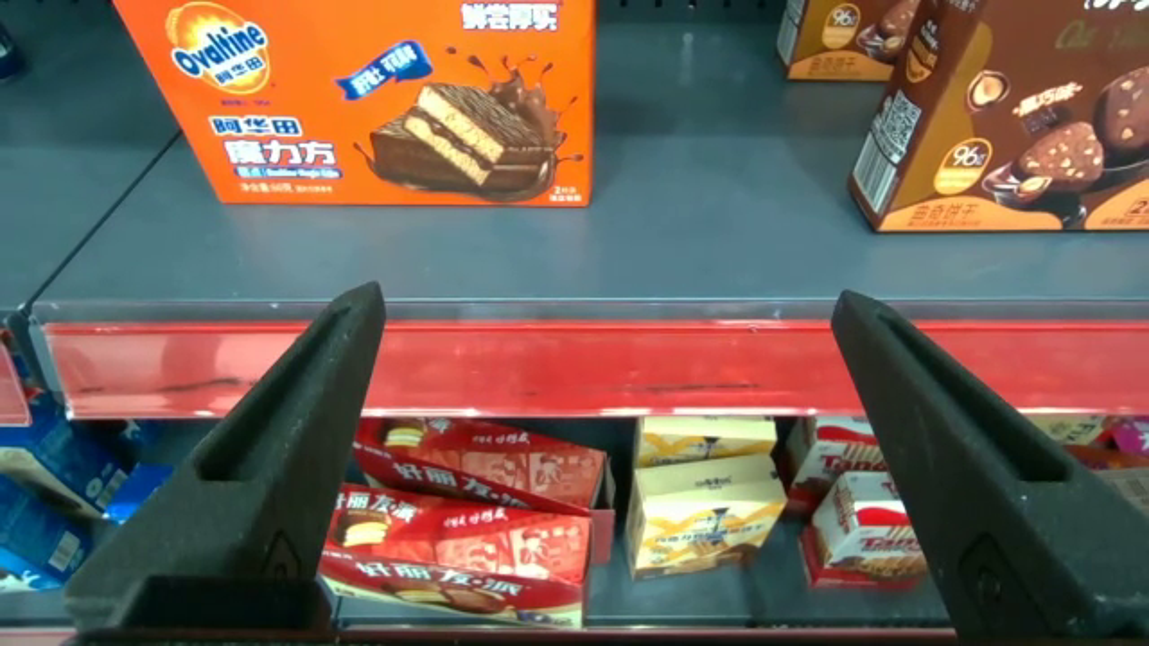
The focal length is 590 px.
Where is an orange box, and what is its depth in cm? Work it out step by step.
Location: (352, 101)
Opposite edges: (169, 103), (591, 103)
Size in the image = 591 - 169 = 422 px
Physical size ~ 19.2 cm
Depth = focal length * physical size / size in the image = 590 * 19.2 / 422 = 26.8 cm
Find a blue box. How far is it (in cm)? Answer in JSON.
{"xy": [45, 546], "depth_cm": 54.9}
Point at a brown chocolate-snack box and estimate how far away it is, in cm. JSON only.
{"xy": [1008, 146], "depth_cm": 23.5}
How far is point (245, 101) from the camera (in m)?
0.268
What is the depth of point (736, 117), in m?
0.354
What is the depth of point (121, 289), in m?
0.261
